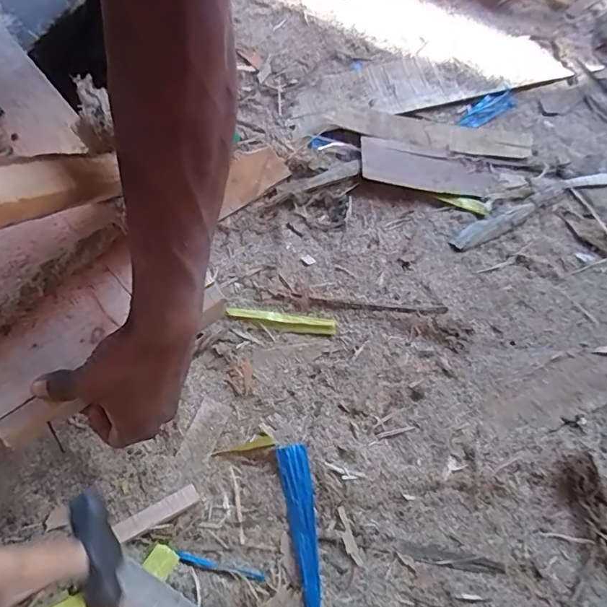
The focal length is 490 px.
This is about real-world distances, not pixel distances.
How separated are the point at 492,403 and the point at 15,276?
47.5 centimetres

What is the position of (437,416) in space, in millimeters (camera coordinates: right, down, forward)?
(140, 119, 512)

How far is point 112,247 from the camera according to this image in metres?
0.40

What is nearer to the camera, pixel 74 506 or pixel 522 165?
pixel 74 506

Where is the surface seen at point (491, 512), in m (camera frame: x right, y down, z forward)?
(0.182, 0.204, 0.473)

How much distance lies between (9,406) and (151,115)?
0.25 metres

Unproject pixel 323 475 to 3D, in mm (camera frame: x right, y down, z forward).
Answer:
(19, 167, 468)

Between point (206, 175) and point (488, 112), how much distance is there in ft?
1.72

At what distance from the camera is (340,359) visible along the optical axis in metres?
0.53

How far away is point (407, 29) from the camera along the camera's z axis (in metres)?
0.73

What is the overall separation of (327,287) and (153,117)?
325mm

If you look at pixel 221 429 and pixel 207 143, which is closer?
pixel 207 143

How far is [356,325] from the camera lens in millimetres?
548

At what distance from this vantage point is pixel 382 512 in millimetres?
464

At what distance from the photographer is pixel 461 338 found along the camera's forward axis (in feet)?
1.79

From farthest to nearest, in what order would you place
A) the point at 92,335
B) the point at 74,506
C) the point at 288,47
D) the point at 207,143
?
the point at 288,47
the point at 92,335
the point at 74,506
the point at 207,143

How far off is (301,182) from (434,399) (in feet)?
1.00

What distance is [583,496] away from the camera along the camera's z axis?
1.574 feet

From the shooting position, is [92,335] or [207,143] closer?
[207,143]

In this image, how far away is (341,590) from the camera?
1.437 ft

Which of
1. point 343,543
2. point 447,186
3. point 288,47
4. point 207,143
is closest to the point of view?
point 207,143

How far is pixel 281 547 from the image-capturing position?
44.3 centimetres

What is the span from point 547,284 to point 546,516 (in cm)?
25.5
